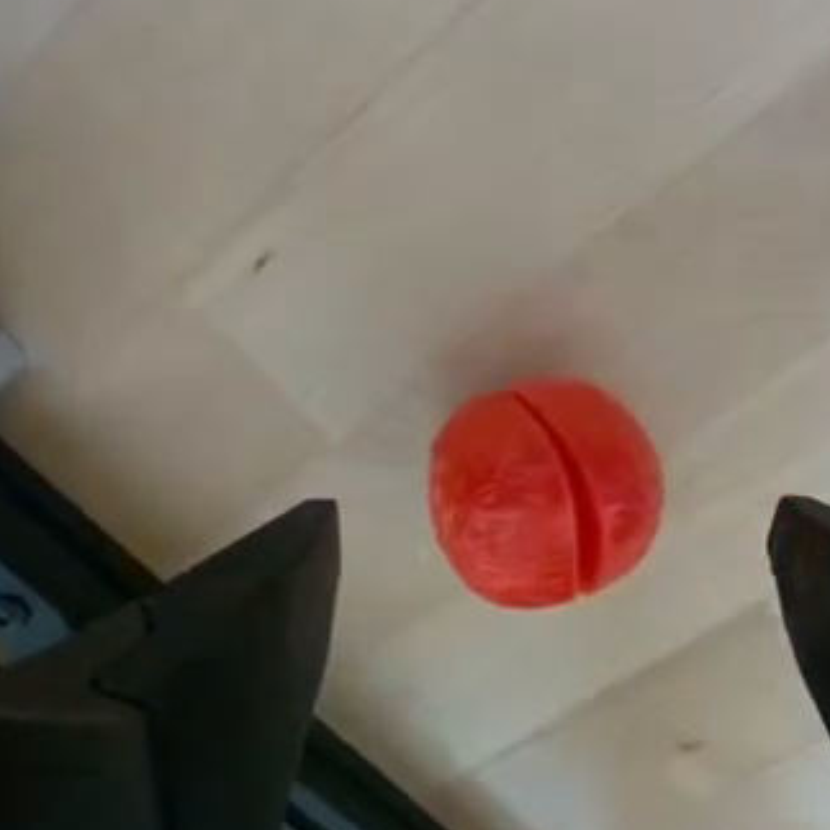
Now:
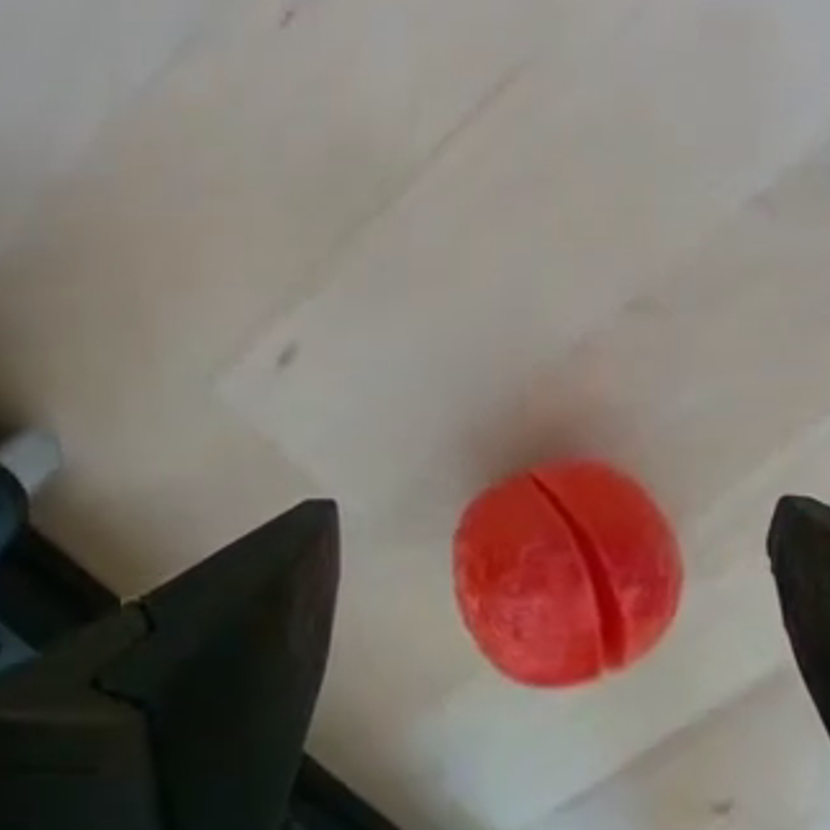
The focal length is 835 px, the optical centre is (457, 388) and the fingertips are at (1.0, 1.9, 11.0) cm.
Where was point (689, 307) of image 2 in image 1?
[683, 225]
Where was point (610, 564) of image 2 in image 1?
[593, 485]
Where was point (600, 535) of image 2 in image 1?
[584, 456]
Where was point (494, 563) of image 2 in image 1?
[471, 477]
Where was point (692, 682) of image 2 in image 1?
[668, 610]
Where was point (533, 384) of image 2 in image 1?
[515, 299]
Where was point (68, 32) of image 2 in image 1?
out of view
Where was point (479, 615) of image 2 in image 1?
[452, 529]
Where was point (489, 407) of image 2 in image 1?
[469, 321]
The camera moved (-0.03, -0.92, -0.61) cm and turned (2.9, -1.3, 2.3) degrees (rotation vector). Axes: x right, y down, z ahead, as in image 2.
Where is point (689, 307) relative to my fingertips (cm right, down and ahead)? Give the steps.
Match in image 1: (683, 225)
Lens distortion: small
With the camera's turn undone = (683, 225) rotated by (-2.9, 1.3, -2.3) degrees = (695, 258)
Parallax in y = 258 - 307 = -49 px
Pixels from centre = 258 - 388 = -130 px
Depth = (focal length * move down - pixels from centre * move ahead) / parallax = (835 * (-0.92) - (-130) * (-0.61)) / (-49) = (-768.2 - 79.3) / (-49) = -847.5 / (-49) = 17.3 cm
Right of the camera = (x - centre x) * depth / focal length = (689 - 457) * 17.3 / 835 = 4.8 cm
Down from the camera = (y - centre y) * depth / focal length = (307 - 388) * 17.3 / 835 = -1.7 cm
From the fingertips = (right, down, depth) - fingertips = (4.8, -1.7, 17.3) - (1.0, 1.9, 11.0) = (3.8, -3.6, 6.3) cm
Would closing now pinch that exact spot? no
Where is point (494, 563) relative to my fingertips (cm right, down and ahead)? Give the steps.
Match in image 1: (471, 477)
Lens distortion: small
With the camera's turn undone = (471, 477) rotated by (-2.9, 1.3, -2.3) degrees = (495, 519)
Parallax in y = 519 - 563 = -44 px
Pixels from centre = 519 - 388 = 131 px
Depth = (focal length * move down - pixels from centre * move ahead) / parallax = (835 * (-0.92) - 131 * (-0.61)) / (-44) = (-768.2 - (-79.91)) / (-44) = -688.29 / (-44) = 15.6 cm
Right of the camera = (x - centre x) * depth / focal length = (494 - 457) * 15.6 / 835 = 0.7 cm
Down from the camera = (y - centre y) * depth / focal length = (563 - 388) * 15.6 / 835 = 3.3 cm
From the fingertips = (right, down, depth) - fingertips = (0.7, 3.3, 15.6) - (1.0, 1.9, 11.0) = (-0.3, 1.4, 4.6) cm
Would closing now pinch that exact spot? no
